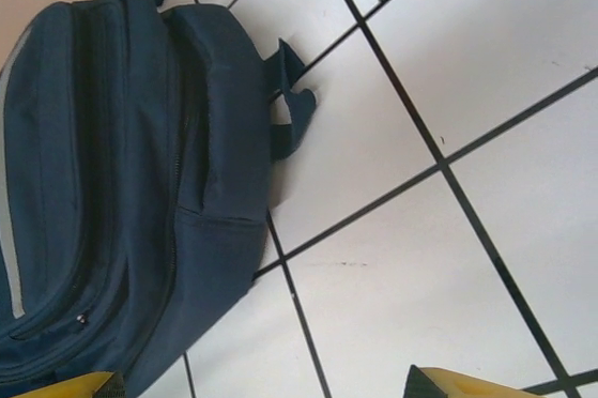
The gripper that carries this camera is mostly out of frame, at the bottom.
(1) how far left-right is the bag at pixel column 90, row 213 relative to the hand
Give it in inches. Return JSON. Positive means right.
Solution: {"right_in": -3.8}
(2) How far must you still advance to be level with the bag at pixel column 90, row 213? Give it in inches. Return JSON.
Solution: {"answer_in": 5.9}
